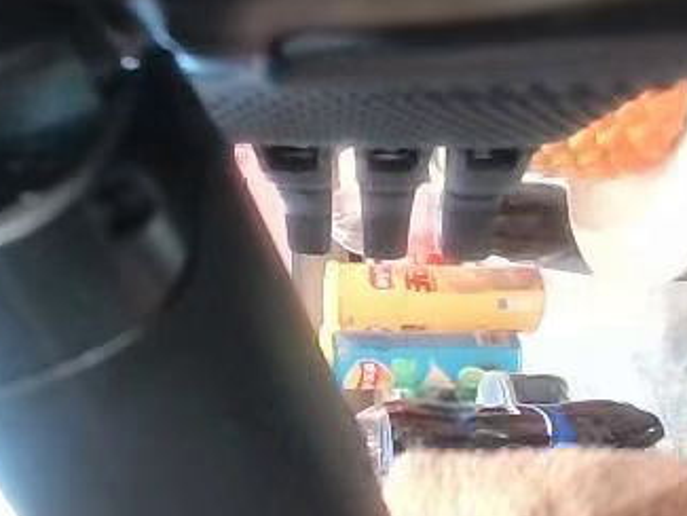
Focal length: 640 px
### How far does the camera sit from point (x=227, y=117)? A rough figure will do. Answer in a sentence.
It's 3 in away.

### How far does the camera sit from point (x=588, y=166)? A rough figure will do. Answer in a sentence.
It's 18 in away.

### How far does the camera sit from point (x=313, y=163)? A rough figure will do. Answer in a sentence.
It's 5 in away.

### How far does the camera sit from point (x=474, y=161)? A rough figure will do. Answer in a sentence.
It's 5 in away.

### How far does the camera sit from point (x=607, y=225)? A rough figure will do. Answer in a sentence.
It's 19 in away.

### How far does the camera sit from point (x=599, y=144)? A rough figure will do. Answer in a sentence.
It's 18 in away.

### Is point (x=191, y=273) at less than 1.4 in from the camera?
no

